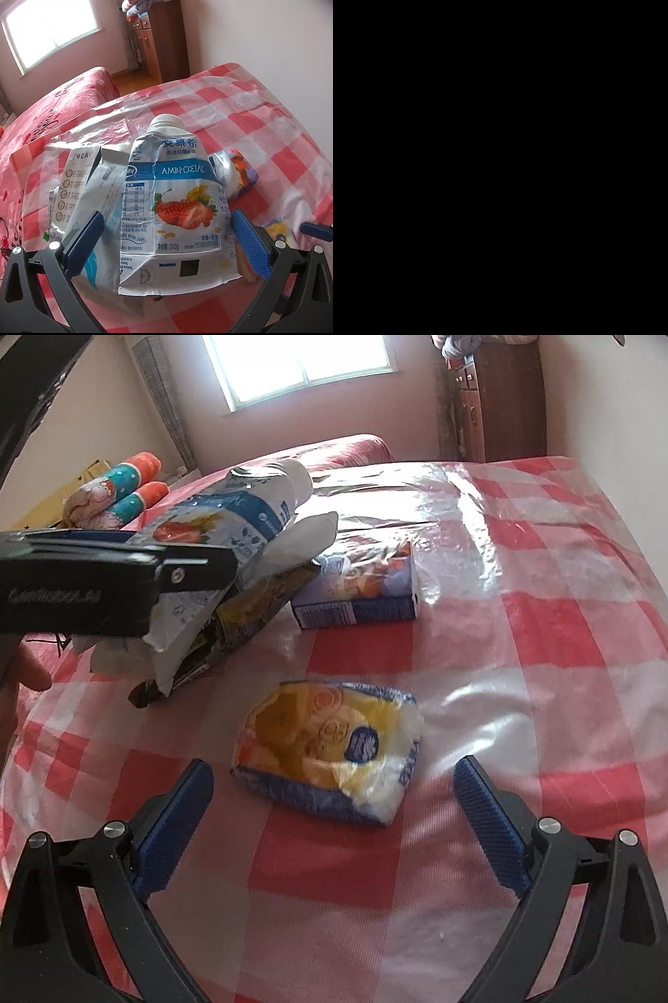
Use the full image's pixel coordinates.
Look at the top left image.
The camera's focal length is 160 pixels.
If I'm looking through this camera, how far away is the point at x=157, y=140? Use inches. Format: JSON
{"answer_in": 5.1}

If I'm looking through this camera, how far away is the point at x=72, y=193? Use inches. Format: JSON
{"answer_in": 6.1}

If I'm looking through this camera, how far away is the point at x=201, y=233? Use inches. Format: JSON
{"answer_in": 3.6}

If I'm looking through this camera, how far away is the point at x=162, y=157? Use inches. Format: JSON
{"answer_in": 4.8}

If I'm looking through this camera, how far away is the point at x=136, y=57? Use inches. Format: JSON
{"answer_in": 74.2}

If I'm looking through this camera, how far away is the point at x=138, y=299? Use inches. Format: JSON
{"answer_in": 5.0}

